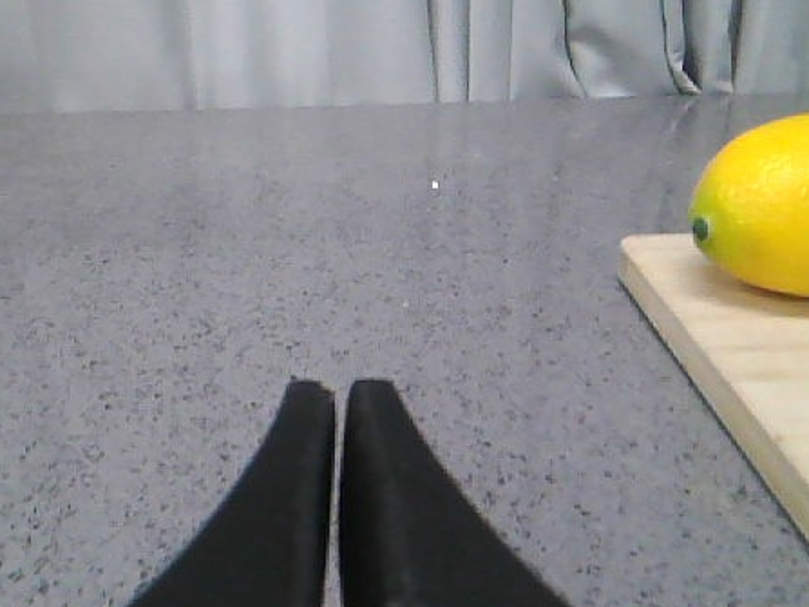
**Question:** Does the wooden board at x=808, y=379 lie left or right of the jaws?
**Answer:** That's right.

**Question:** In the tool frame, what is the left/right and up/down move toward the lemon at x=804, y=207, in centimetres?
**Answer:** The sideways and vertical offset from the gripper's axis to the lemon at x=804, y=207 is 15.8 centimetres right and 4.0 centimetres down.

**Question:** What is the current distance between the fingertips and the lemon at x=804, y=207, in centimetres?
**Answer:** I estimate 24.4 centimetres.

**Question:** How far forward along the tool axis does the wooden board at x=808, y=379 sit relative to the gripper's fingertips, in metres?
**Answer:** Around 0.143 metres forward.

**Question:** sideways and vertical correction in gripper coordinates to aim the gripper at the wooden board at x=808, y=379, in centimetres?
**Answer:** Move the gripper 14.8 centimetres right and 8.2 centimetres down.

